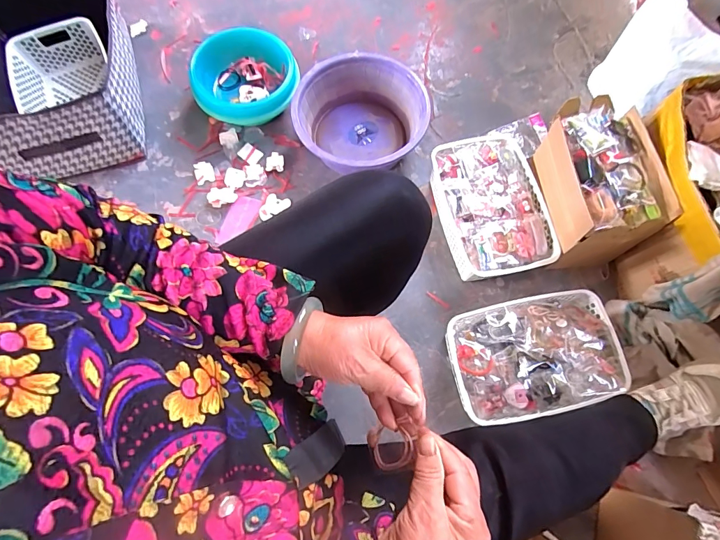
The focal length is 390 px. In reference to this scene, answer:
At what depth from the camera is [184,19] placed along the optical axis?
1100mm

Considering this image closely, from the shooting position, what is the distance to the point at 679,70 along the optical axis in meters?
0.776

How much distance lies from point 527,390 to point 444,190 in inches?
15.97

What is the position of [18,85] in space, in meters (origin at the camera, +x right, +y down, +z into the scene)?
(-0.843, -0.455, 0.964)

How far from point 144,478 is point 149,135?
0.962 m

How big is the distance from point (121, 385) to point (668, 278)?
0.838 metres

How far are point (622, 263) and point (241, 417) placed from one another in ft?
2.702

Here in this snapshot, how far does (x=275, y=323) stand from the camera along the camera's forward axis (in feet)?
1.033

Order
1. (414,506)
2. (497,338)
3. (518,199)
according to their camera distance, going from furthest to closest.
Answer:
(518,199)
(497,338)
(414,506)

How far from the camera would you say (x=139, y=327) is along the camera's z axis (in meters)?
0.217

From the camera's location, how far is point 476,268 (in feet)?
2.472

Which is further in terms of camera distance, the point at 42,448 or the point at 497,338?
the point at 497,338

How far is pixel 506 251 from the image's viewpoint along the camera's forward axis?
75.8 centimetres

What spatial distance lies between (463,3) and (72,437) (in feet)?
4.256

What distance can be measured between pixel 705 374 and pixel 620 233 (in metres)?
0.244

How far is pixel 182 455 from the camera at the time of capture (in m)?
0.195

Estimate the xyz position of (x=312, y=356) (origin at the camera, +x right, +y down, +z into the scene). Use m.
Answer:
(-0.038, 0.069, 0.312)

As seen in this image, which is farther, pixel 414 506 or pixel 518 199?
pixel 518 199

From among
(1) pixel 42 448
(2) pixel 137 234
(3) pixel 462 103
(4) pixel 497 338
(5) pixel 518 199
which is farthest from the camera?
(3) pixel 462 103

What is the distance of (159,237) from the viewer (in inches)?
12.72

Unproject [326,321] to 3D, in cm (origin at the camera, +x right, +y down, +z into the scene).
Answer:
(-2.8, 4.3, 32.7)

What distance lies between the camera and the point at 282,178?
0.908 metres

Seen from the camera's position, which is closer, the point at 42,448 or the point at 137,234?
the point at 42,448
